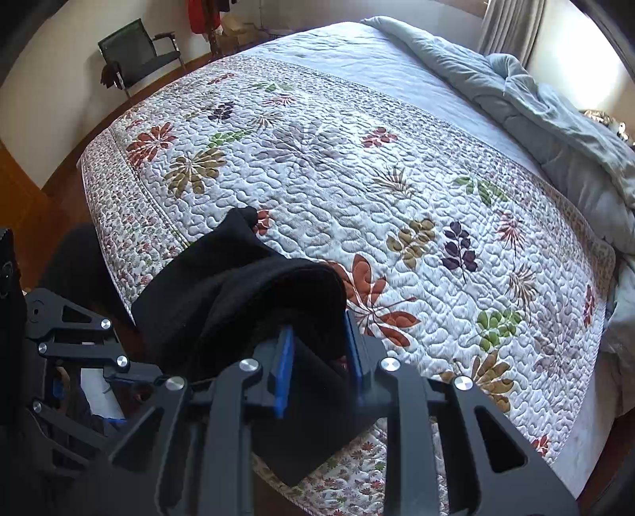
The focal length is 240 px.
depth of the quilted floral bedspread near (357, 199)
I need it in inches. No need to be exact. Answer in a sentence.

In this image, the depth of the quilted floral bedspread near (357, 199) is roughly 14 inches.

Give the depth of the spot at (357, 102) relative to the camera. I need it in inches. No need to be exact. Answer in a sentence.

The distance from the camera to the spot at (357, 102) comes out to 21 inches.

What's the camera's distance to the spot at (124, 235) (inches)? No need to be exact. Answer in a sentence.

The range from the camera to the spot at (124, 235) is 14 inches.

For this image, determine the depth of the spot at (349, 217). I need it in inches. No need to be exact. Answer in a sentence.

The spot at (349, 217) has a depth from the camera of 14 inches.

